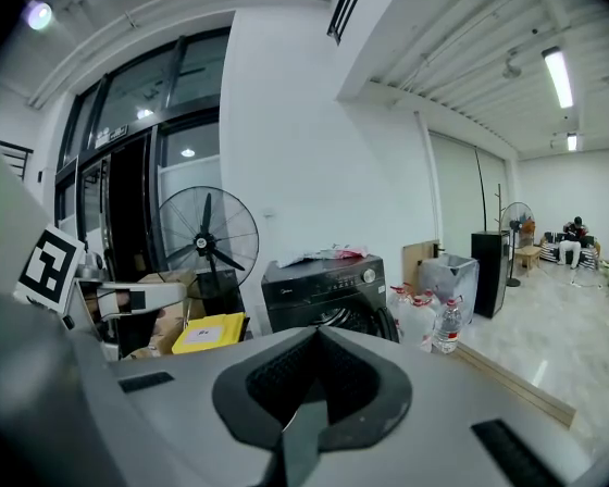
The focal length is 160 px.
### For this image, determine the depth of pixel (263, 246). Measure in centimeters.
Close to 139.2 cm.

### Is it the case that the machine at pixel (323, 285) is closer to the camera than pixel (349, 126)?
Yes.

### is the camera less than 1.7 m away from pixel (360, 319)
Yes.

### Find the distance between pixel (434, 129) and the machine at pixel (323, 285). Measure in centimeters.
About 278.0 cm apart.

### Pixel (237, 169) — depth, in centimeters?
Looks like 130.7 cm.

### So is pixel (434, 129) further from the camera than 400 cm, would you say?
No.

